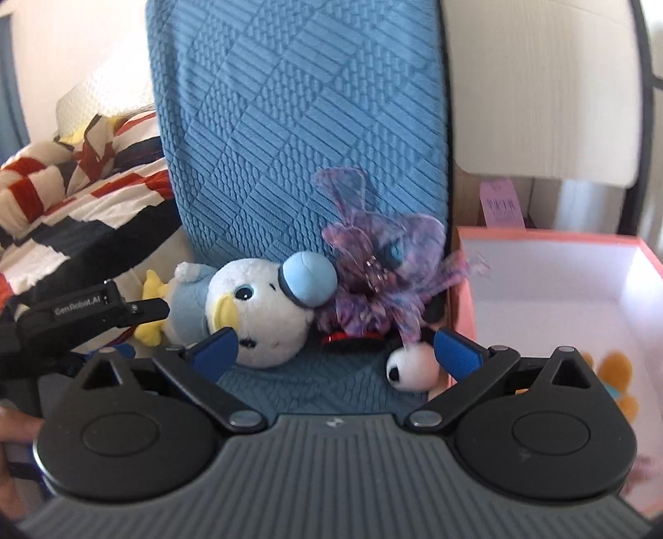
Operator: What's the distance between pixel (262,18) and pixel (538,335) (inches)?
Robot: 19.1 inches.
Operator: Can you estimate how far pixel (496,158) is from pixel (473,467) (inches)?
Robot: 13.3 inches.
Operator: Which is nearer to the camera, would you say: pixel (262,18) or pixel (496,158)?
Robot: Pixel (262,18).
Operator: Looking at this photo, what's the depth of pixel (538,335) (inches)?
Robot: 12.7 inches.
Operator: If I'm looking through this camera, how far away is pixel (143,292) (inches)?
Robot: 13.5 inches.
Operator: in the picture how much farther away pixel (347,137) is than pixel (473,467)
Give it in inches.
Robot: 9.2 inches.
Operator: How far away does pixel (302,356) sit from the point where this was shot (inches)?
Robot: 13.8 inches.
